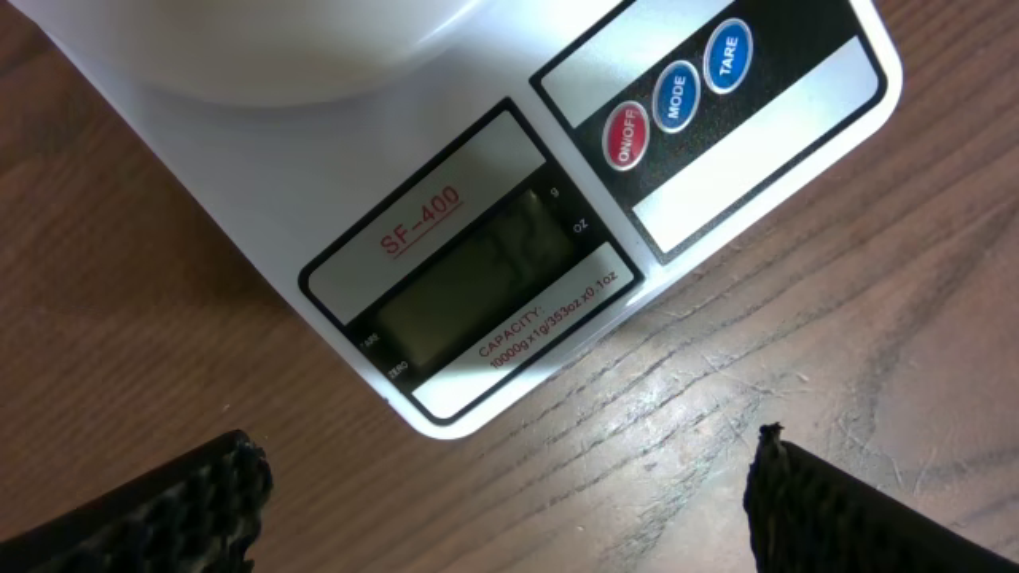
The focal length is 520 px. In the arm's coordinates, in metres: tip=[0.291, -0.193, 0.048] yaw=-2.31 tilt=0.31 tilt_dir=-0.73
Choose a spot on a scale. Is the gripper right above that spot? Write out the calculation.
Scale: pixel (472, 207)
Going straight down, the gripper lands at: (510, 389)
Gap right in the picture ≈ -0.009 m
Gap up in the picture ≈ 0.047 m
Picture right, in the arm's axes = (cos(yaw), sin(yaw)) = (cos(-2.31), sin(-2.31)) = (-0.674, -0.739)
Picture up, in the arm's axes = (-sin(yaw), cos(yaw)) = (0.739, -0.674)
Move = gap right * picture right + gap up * picture up = -0.009 * (-0.674, -0.739) + 0.047 * (0.739, -0.674) = (0.041, -0.025) m
Target = tip + move = (0.291, -0.193) + (0.041, -0.025) = (0.332, -0.218) m
Length of the move = sqrt(0.041^2 + (-0.025)^2) = 0.048 m
Lined up (within 0.02 m)? 0.048 >= 0.02, so no
